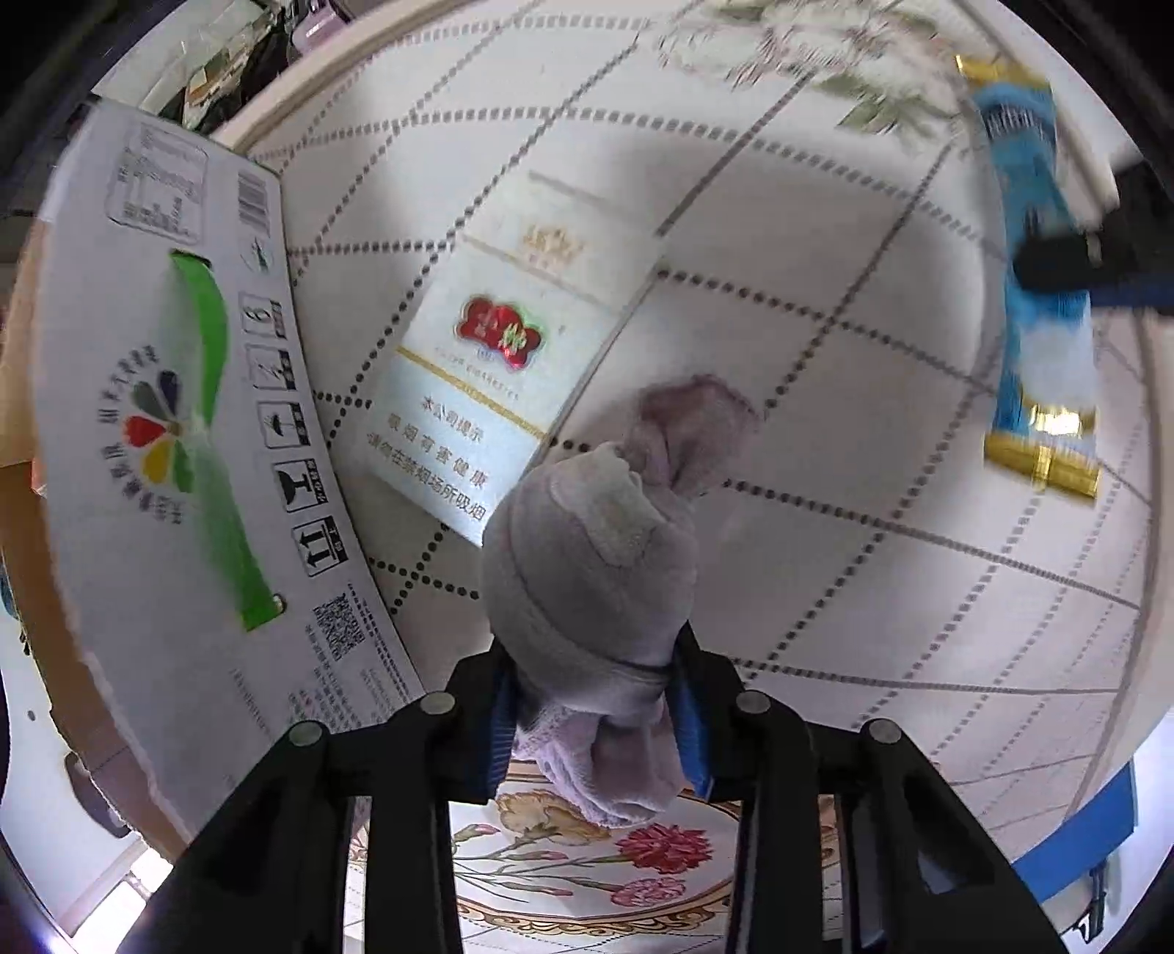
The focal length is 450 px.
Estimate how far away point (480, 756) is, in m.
0.066
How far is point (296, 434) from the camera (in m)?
0.116
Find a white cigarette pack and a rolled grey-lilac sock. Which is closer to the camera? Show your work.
White cigarette pack: pixel (499, 353), depth ≈ 11.9 cm
Rolled grey-lilac sock: pixel (602, 558), depth ≈ 8.8 cm
Compare the depths: 8.8 < 11.9
Closer: rolled grey-lilac sock
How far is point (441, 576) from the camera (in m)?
0.138
